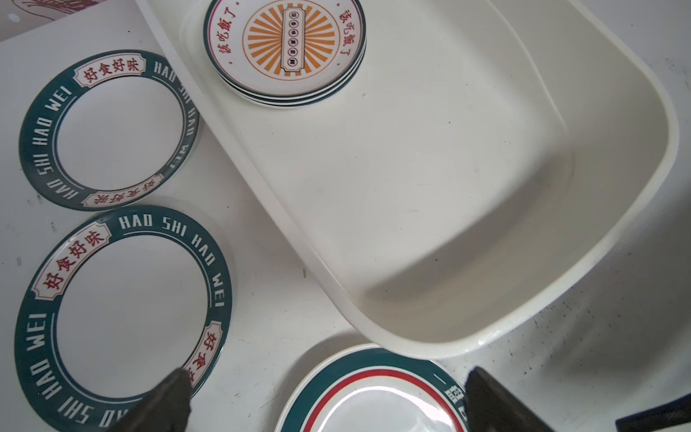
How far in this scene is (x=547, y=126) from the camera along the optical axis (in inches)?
12.84

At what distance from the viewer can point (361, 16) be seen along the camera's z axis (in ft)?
1.08

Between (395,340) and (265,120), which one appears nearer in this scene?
(395,340)

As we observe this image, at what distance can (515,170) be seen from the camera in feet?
1.04

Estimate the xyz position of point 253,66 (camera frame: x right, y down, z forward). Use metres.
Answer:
(-0.104, -0.156, 0.313)

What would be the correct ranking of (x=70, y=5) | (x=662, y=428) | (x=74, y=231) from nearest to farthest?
(x=662, y=428) → (x=74, y=231) → (x=70, y=5)

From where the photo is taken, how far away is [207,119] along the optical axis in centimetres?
20.7

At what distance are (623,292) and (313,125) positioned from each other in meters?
0.34

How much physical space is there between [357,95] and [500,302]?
0.24 metres

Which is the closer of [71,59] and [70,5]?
[71,59]

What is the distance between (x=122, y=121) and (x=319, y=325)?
294 millimetres

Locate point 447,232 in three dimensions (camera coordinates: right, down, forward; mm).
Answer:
(101, 15, 292)

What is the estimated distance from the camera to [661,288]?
0.30 metres

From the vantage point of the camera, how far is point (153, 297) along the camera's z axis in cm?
24.8

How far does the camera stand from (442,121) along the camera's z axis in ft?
1.08

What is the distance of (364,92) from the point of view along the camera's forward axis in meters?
0.33

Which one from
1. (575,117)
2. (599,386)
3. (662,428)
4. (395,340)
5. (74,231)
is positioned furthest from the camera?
(575,117)

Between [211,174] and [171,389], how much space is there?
0.814ft

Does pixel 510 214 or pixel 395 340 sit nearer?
pixel 395 340

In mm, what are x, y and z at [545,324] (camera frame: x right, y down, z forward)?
(184, 95, 277)

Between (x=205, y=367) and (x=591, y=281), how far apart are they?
1.196 feet

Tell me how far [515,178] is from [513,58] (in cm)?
12.6

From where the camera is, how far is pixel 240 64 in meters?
0.31
